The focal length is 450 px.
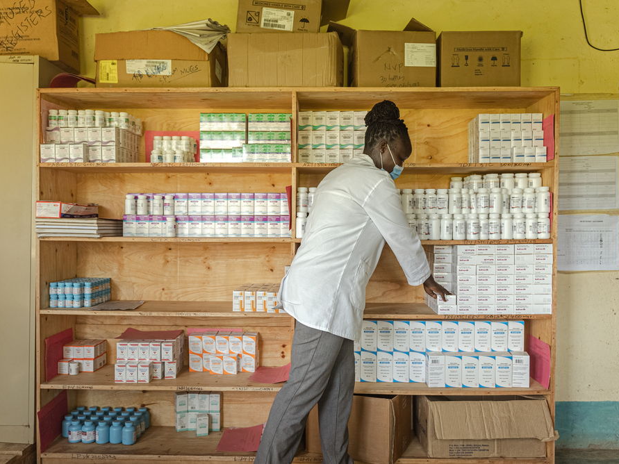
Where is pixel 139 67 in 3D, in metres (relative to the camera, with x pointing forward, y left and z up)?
(2.57, 0.96, 0.93)

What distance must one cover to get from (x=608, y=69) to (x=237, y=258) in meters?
2.69

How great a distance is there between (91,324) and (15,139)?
47.8 inches

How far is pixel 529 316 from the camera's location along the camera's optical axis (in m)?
2.47

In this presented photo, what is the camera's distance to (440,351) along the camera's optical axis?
2.56 metres

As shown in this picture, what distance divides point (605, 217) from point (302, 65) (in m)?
2.14

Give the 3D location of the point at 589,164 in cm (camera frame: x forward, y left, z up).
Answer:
(289, -180, 44)

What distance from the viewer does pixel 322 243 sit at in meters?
2.03

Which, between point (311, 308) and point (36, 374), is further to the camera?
point (36, 374)

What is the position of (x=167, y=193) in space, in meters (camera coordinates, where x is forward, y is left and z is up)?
(2.72, 0.85, 0.23)

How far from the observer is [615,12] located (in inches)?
115

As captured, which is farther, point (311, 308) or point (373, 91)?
point (373, 91)

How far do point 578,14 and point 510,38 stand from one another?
820 mm

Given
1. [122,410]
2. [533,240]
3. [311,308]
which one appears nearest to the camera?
[311,308]

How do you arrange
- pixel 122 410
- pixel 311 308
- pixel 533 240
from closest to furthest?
pixel 311 308 < pixel 533 240 < pixel 122 410

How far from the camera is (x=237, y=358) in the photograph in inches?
108

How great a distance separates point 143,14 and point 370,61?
1.58m

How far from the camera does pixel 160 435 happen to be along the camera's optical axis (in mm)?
2788

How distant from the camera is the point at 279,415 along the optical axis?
204cm

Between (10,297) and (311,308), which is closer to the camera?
(311,308)

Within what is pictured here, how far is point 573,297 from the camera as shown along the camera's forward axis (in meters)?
2.91

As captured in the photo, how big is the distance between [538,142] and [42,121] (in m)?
2.78

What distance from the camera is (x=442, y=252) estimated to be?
2545mm
